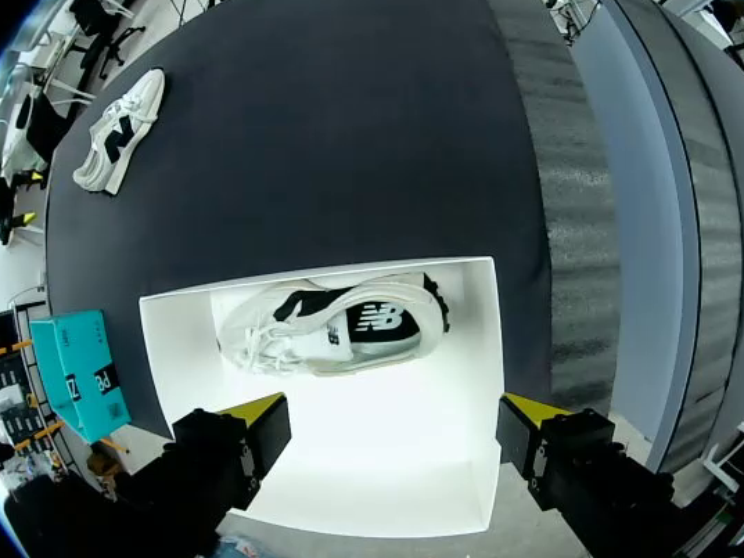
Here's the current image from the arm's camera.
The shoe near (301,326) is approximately 9 centimetres in width.
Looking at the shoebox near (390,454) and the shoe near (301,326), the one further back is the shoebox.
